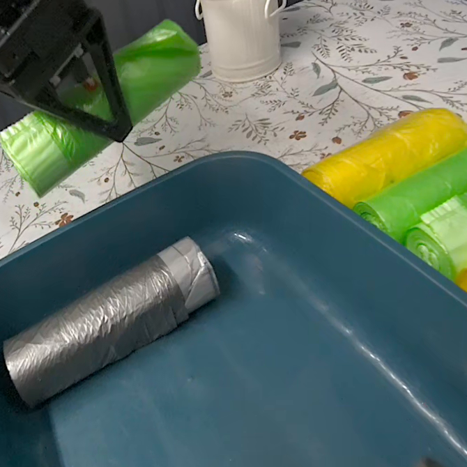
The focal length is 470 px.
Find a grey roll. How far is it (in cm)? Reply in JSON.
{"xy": [148, 300], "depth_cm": 31.3}
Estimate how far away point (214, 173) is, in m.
0.34
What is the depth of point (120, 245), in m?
0.34
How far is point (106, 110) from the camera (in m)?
0.31
